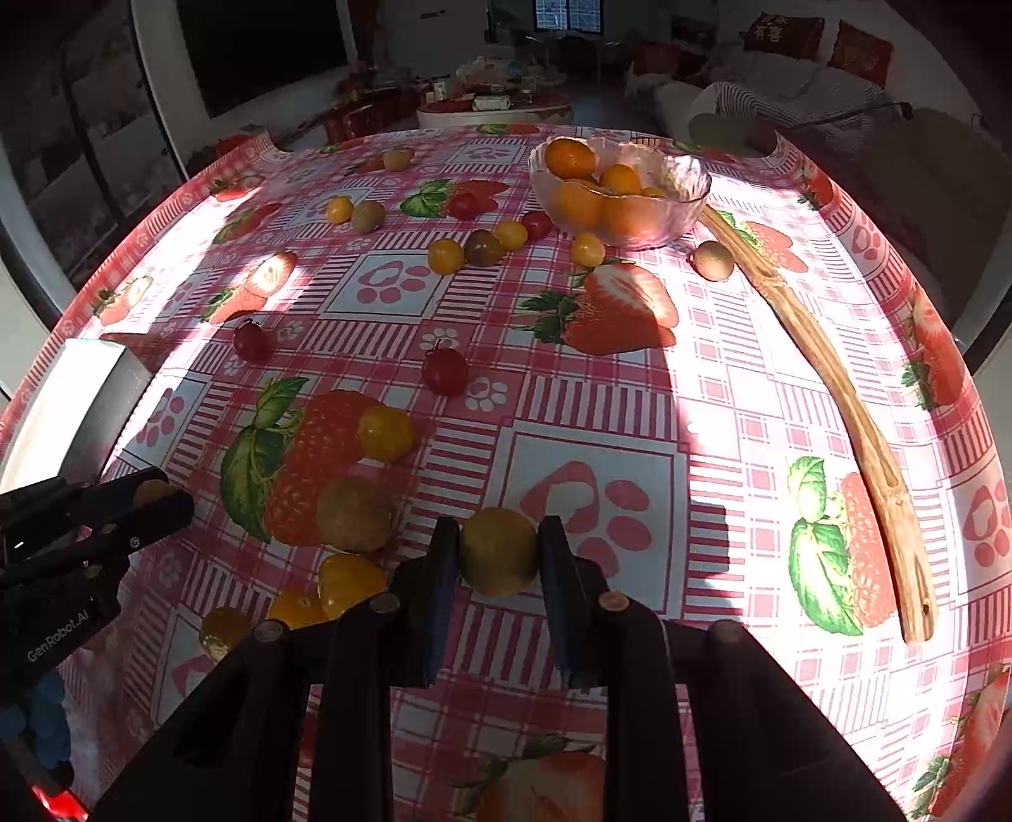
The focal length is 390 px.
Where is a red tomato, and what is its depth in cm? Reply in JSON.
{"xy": [444, 369], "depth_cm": 15.5}
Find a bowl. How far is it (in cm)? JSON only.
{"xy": [627, 220], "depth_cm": 18.5}
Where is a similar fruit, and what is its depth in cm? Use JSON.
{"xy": [349, 578], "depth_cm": 10.6}
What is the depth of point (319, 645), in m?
0.065
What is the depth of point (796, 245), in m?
0.226
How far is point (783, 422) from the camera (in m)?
0.145
